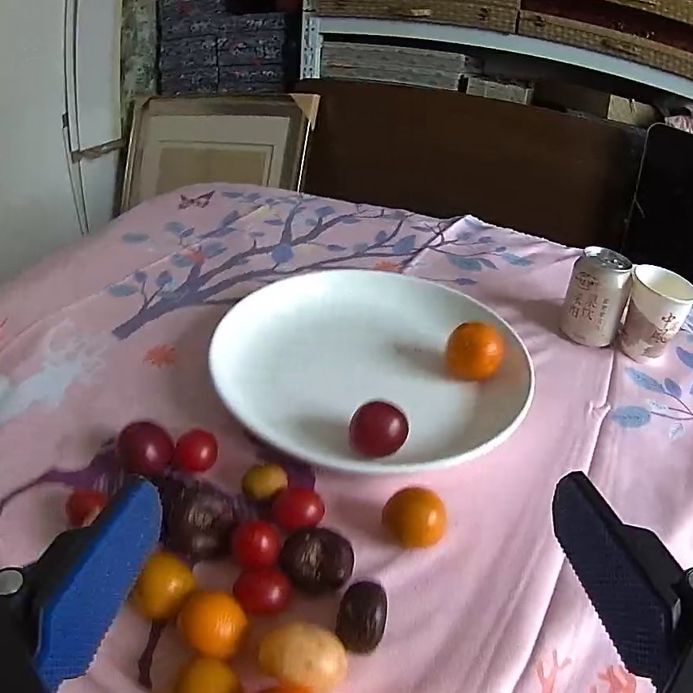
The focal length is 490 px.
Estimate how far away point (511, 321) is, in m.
0.493
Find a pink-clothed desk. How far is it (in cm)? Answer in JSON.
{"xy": [516, 635], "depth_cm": 22.5}
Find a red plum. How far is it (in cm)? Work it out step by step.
Position in the image: (379, 429)
Opposite edges: (349, 429), (408, 429)
Span in pixels = 408 - 349 = 59 px
Real span ≈ 3.8 cm
Depth = focal length · real span / span in pixels = 490 · 3.8 / 59 = 31.6 cm
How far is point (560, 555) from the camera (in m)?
0.268
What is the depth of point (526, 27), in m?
0.966
